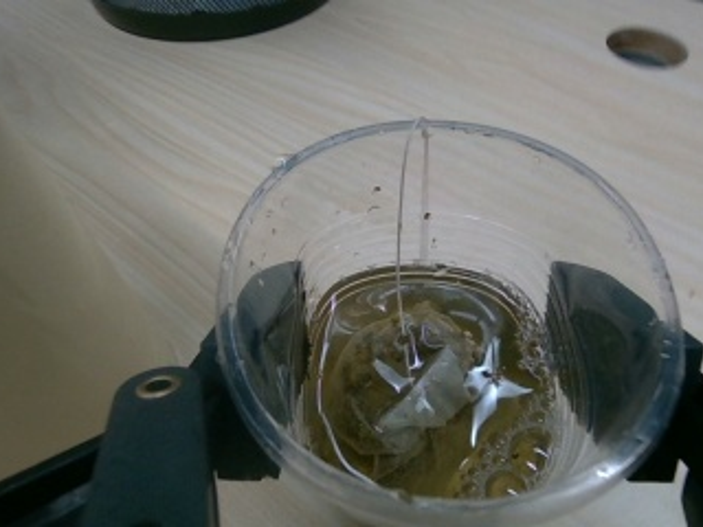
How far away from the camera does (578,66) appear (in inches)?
11.01

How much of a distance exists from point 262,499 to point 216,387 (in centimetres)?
9.5

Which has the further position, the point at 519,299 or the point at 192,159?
the point at 192,159

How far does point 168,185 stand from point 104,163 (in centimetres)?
4.0

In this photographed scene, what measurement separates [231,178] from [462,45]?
0.570 ft

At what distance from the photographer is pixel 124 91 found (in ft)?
0.941

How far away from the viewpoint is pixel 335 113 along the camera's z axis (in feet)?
0.866

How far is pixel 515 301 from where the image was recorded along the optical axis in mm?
131

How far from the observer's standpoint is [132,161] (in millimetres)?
250

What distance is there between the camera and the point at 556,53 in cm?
28.9

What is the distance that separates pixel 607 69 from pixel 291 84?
0.625 feet

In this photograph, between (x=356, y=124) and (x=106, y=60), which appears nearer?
(x=356, y=124)

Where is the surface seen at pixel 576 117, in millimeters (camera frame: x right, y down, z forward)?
(123, -80, 252)

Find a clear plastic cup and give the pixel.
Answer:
[447, 372]

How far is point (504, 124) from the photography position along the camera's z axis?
25.2 cm

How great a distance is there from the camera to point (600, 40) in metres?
0.297

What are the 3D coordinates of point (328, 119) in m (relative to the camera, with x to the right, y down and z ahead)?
(-0.012, -0.078, 0.261)
